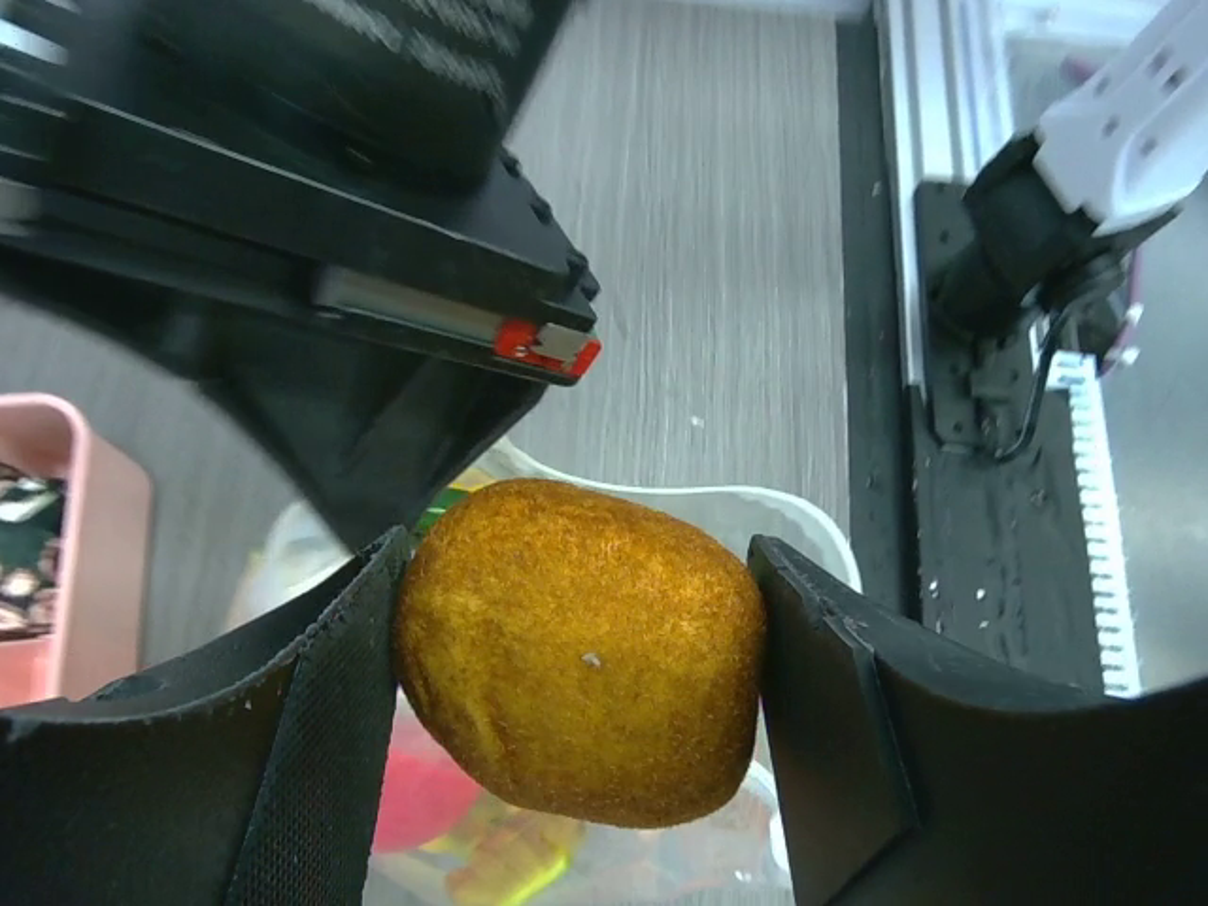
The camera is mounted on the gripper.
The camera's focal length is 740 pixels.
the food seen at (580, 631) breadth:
2 inches
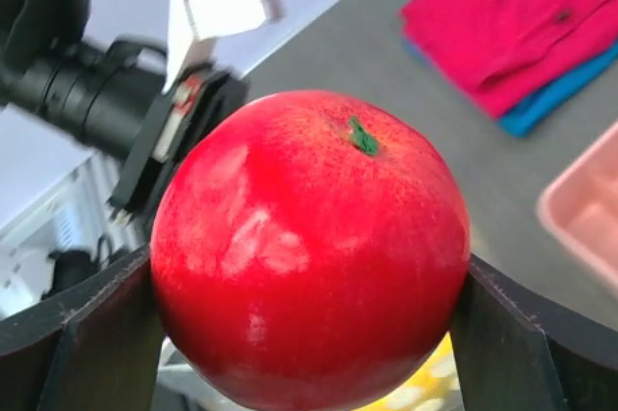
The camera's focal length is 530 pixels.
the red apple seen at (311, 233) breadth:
3 inches
